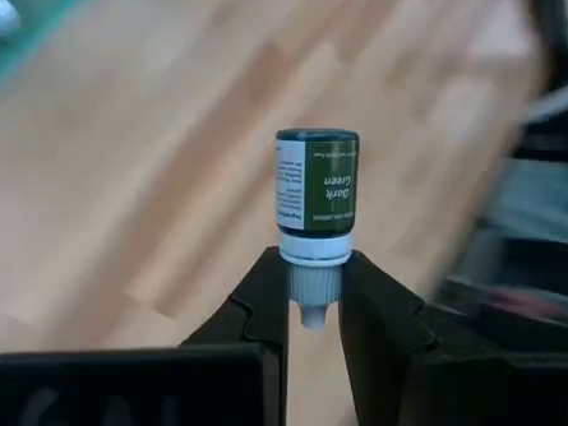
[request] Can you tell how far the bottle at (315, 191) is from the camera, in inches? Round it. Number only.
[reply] 4
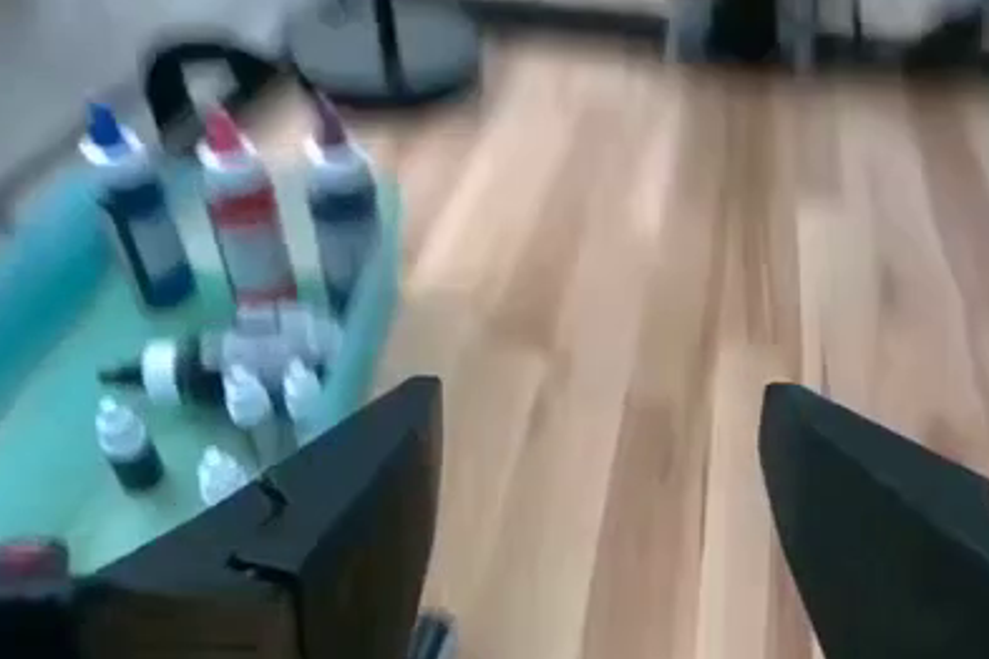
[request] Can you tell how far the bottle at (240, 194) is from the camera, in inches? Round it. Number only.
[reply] 16
